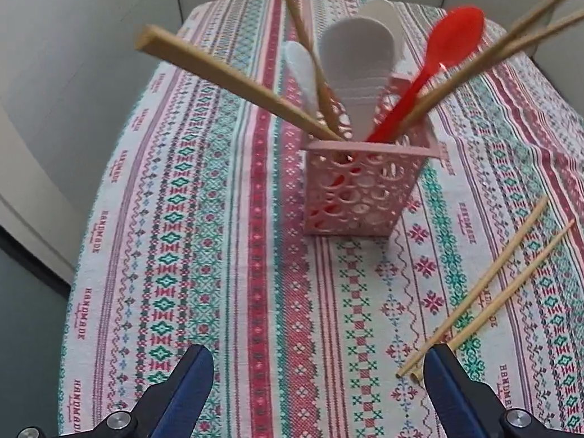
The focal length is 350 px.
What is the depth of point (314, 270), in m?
0.251
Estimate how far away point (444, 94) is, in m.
0.166
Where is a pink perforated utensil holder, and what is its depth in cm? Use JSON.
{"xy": [360, 185], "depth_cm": 20.8}
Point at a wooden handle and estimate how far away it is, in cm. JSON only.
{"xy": [154, 40], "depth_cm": 7.1}
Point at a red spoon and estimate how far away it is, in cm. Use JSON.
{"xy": [454, 38], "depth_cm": 15.0}
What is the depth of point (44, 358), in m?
0.272
